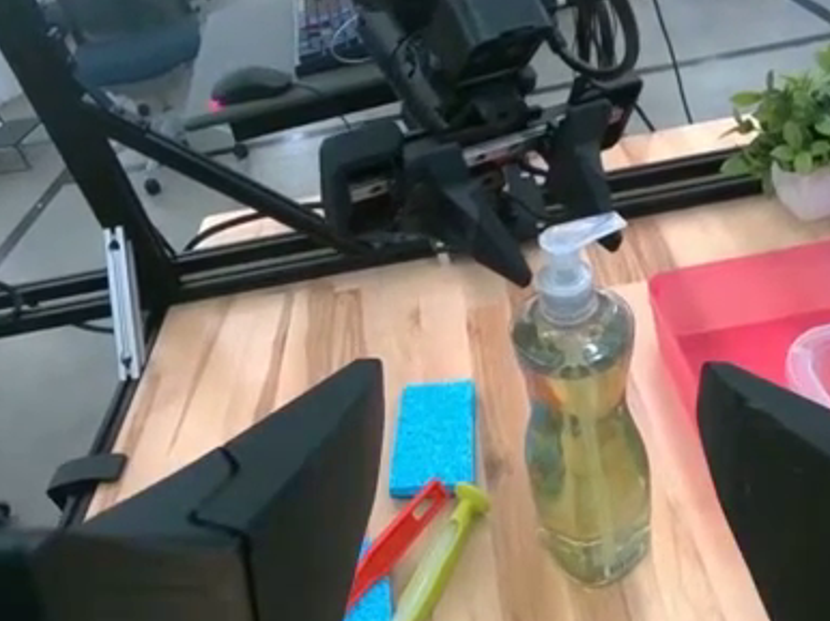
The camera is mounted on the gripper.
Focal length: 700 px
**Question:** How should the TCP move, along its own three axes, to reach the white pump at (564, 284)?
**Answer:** 3.1 centimeters right, 6.1 centimeters down and 20.0 centimeters forward

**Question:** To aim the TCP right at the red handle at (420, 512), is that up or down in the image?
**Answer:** down

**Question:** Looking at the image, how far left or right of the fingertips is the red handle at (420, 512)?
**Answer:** 4.7 centimeters left

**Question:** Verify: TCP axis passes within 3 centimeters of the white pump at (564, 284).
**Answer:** no

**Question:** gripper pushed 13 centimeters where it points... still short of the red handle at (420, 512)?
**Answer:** yes

